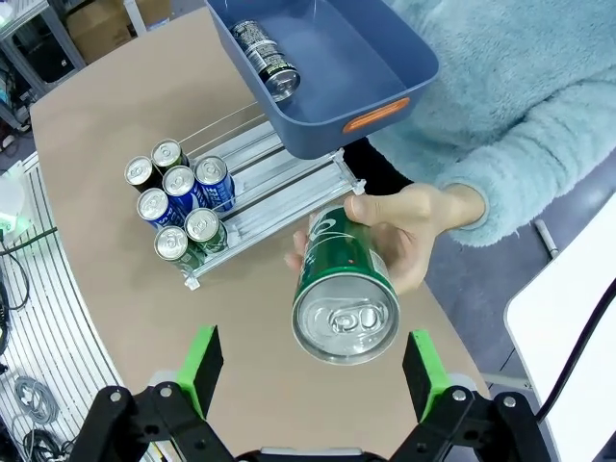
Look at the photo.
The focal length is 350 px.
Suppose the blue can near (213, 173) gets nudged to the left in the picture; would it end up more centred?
no
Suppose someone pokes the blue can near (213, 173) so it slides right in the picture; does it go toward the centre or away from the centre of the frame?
toward the centre
